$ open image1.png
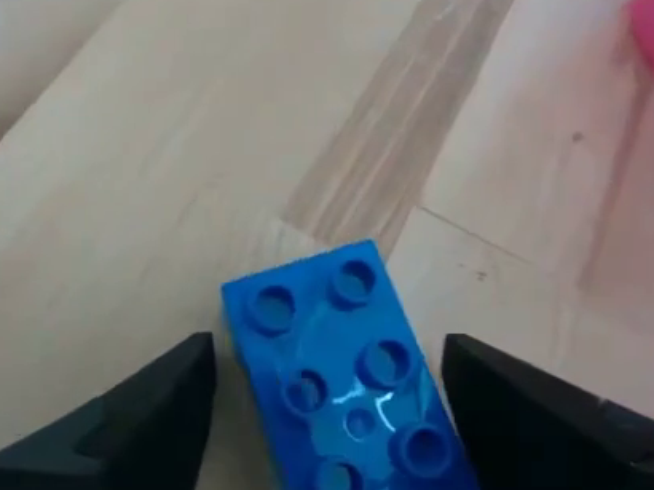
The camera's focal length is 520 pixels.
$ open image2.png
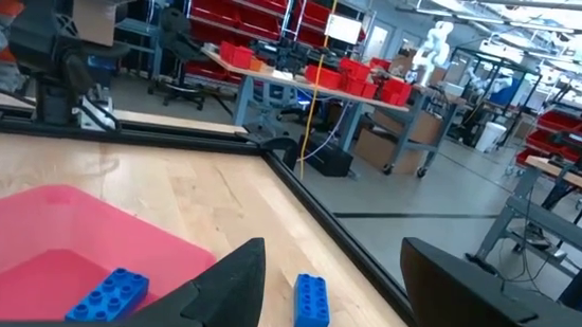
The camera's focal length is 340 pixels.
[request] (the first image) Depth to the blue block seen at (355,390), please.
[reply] Approx. 8.7 centimetres
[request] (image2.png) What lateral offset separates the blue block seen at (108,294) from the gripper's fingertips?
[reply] 17.1 centimetres left
